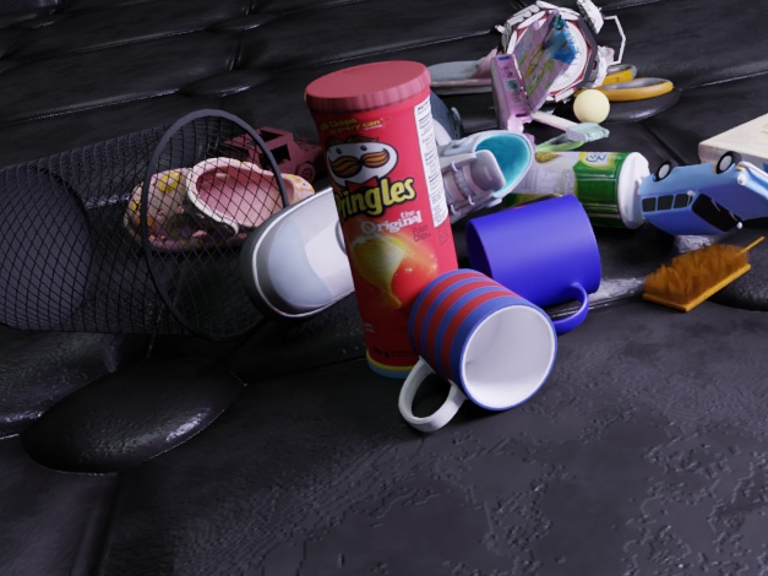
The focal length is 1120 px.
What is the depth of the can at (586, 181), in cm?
100.9
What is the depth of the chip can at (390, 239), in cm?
80.4
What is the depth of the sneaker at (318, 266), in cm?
92.8
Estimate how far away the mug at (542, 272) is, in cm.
86.0
